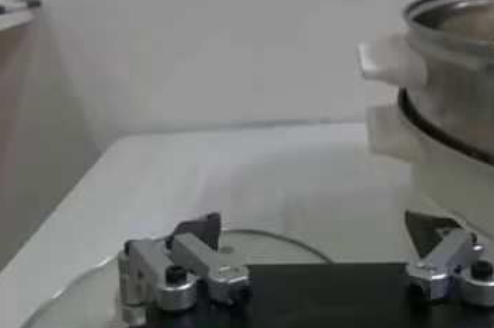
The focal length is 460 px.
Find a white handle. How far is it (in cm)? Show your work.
Position in the image: (390, 62)
Edges: (359, 61), (424, 61)
Size in pixels = 424 - 359 = 65 px
True size ≈ 4.7 cm
Distance = focal length * true size / size in pixels = 460 * 4.7 / 65 = 33.3 cm
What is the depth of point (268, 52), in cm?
68.7
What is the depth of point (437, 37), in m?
0.291
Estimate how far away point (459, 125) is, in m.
0.293
